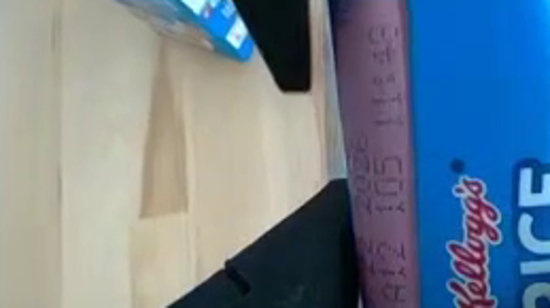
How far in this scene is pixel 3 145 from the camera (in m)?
0.482

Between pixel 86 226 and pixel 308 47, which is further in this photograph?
pixel 86 226

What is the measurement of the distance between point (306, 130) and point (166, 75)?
0.102 metres

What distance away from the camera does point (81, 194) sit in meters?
0.457

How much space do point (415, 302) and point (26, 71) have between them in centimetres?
45.3

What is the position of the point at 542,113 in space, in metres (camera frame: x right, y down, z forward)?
(0.030, -0.004, 0.075)

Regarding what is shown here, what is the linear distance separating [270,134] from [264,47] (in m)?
0.342

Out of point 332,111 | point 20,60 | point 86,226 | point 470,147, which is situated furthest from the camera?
point 20,60

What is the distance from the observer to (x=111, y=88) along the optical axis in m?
0.468

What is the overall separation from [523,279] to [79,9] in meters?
0.455

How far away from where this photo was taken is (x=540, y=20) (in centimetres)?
7.4

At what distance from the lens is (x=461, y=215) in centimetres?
7.8

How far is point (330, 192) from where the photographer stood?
0.331ft

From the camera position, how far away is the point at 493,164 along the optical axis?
0.076 metres

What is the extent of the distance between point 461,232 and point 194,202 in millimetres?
361

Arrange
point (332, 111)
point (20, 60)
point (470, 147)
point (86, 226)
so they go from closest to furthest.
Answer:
point (470, 147) < point (332, 111) < point (86, 226) < point (20, 60)

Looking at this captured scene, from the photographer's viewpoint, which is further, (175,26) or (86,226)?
(86,226)

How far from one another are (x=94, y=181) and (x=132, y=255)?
0.055m

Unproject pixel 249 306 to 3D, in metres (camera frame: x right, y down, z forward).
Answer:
(-0.002, 0.014, 0.069)

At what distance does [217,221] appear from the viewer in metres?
0.425

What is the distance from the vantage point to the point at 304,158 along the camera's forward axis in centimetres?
41.6

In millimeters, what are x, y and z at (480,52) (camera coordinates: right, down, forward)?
(23, -11, 75)
